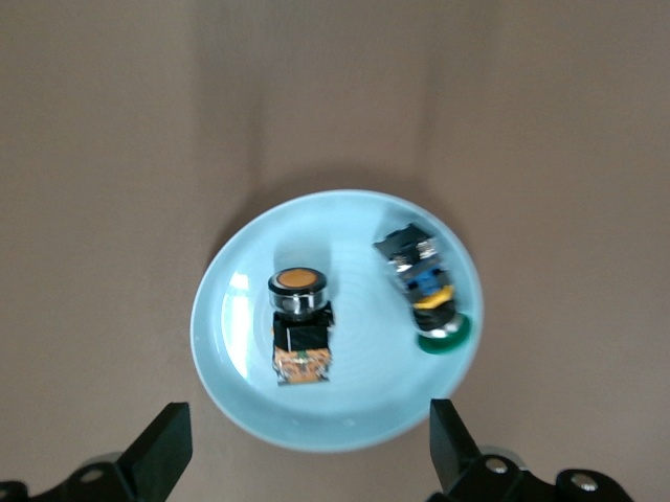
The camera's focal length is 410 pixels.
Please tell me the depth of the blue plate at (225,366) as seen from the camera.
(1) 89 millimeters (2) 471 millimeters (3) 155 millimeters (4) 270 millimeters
4
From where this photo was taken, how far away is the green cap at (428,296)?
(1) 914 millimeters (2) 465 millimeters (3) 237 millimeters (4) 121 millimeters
3
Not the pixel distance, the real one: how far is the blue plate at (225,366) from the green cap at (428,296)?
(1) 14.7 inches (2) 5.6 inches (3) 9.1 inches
2
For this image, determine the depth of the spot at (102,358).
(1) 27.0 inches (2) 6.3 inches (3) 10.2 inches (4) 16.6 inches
3
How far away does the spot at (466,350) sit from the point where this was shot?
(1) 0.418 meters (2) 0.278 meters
2
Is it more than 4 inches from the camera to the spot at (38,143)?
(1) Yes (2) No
1
